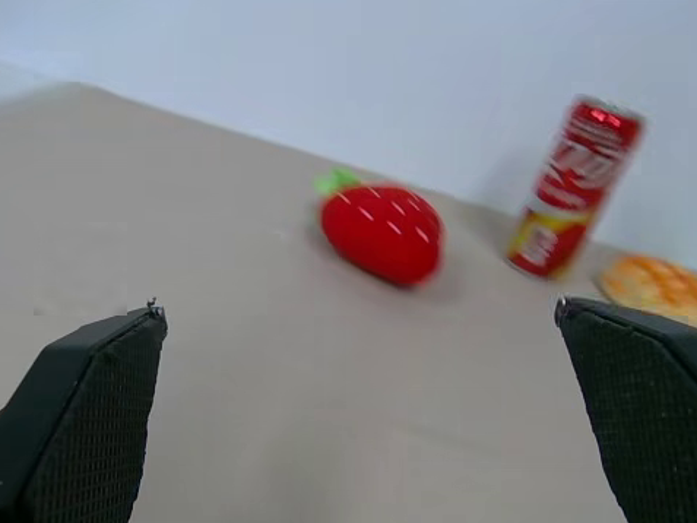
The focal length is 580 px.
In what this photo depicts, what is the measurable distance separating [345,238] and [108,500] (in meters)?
0.329

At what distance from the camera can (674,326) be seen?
0.082m

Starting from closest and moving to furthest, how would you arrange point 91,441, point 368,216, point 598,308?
point 91,441
point 598,308
point 368,216

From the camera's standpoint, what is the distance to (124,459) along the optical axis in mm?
79

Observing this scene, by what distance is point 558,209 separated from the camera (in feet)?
1.588

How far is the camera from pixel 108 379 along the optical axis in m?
0.074

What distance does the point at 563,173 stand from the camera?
477mm

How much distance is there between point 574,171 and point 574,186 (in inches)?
0.46

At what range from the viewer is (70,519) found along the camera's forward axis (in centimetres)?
6.1

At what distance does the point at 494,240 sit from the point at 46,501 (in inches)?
22.62

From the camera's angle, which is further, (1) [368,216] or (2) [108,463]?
(1) [368,216]

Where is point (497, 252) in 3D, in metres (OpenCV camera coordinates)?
(0.146, -0.009, 0.580)

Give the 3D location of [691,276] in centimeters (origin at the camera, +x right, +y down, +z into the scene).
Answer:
(29.6, 1.4, 51.1)

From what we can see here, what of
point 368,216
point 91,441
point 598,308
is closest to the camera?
point 91,441

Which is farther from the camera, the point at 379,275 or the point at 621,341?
the point at 379,275

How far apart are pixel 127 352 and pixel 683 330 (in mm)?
78

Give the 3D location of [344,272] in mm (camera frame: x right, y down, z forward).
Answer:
(-4, 8, 429)

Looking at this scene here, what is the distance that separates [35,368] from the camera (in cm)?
6.9

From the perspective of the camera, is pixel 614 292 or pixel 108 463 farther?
pixel 614 292

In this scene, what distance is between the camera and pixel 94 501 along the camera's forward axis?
0.067m

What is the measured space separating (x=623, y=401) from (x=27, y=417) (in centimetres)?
7.9

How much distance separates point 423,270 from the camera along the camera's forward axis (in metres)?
0.394

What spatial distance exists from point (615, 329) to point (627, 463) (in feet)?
0.064
